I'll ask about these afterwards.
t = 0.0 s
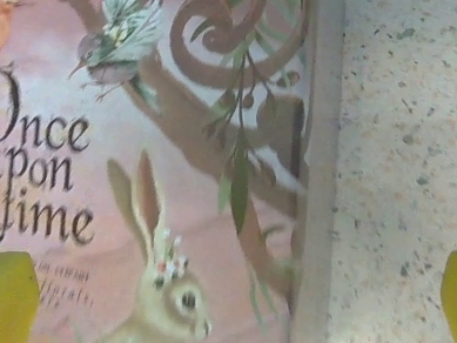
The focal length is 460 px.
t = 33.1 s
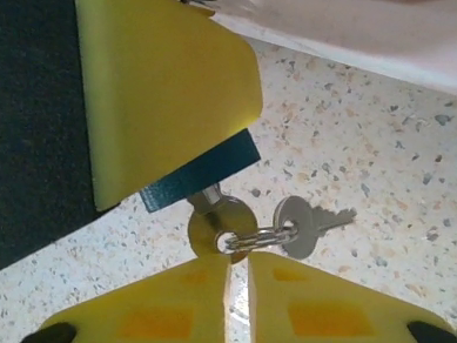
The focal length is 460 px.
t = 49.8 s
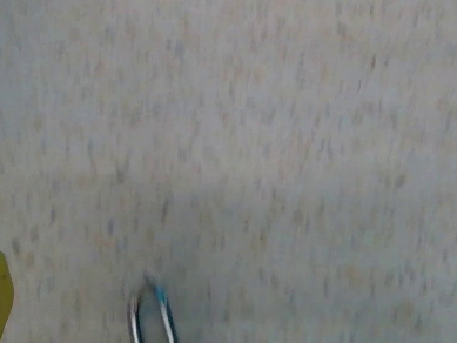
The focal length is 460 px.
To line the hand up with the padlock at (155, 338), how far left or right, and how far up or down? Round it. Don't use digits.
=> Left by three centimetres, down by six centimetres.
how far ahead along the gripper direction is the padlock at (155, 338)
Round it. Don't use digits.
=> Three centimetres.
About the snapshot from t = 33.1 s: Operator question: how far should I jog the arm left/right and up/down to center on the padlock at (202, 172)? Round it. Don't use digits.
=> Left by one centimetre, up by two centimetres.
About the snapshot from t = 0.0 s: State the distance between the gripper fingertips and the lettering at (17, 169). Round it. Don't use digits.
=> Nine centimetres.
